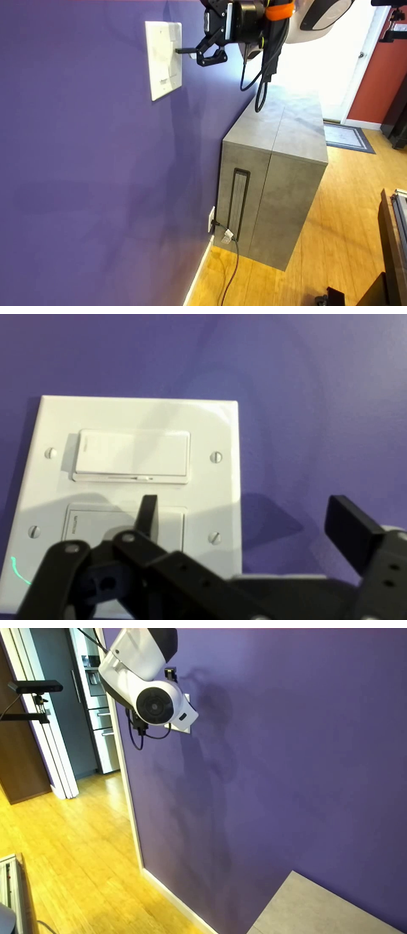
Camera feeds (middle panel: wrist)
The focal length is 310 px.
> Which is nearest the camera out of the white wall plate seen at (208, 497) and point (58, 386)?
white wall plate seen at (208, 497)
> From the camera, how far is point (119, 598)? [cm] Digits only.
11.4
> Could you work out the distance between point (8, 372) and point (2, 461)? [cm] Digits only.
6.6
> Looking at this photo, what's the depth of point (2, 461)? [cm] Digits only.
18.0
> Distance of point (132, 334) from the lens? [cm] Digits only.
22.1
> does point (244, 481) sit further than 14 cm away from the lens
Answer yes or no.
Yes.
